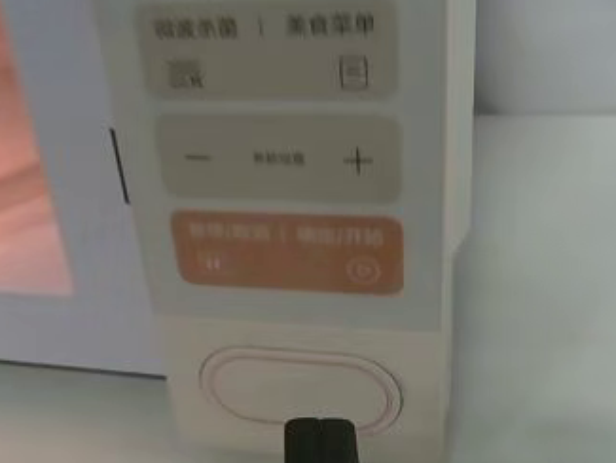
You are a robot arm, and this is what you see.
Question: I'd like the distance from the camera to the cream oval button at (300,389). Roughly is fine.
Answer: 210 mm

Question: Next, the distance between the orange key at (289,251) and the cream oval button at (300,389). Roughly is fine.
Answer: 46 mm

Question: What size is the orange key at (289,251) along its longest edge? Roughly is fine.
Answer: 59 mm

Question: What's the range from the camera to the orange key at (289,251)? Roughly is fine.
Answer: 188 mm

